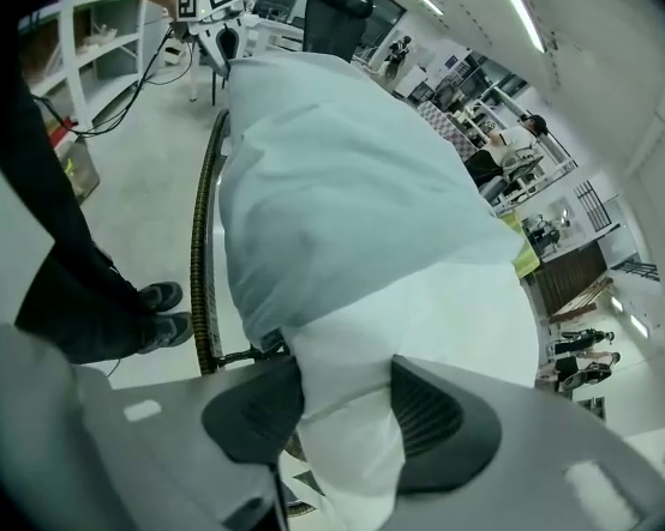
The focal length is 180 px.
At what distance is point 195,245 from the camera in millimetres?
175

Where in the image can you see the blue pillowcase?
(328, 167)

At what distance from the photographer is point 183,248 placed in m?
0.740

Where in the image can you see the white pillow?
(436,309)

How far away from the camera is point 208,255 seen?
18.9 centimetres

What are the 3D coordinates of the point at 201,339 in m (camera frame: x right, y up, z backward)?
(-0.129, -0.071, -0.150)

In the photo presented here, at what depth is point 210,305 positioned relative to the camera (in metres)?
0.175

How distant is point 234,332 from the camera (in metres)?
0.705

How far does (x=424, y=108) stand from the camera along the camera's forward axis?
1.851 metres

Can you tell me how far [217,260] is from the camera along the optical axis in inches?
31.25

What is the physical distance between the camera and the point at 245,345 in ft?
2.299
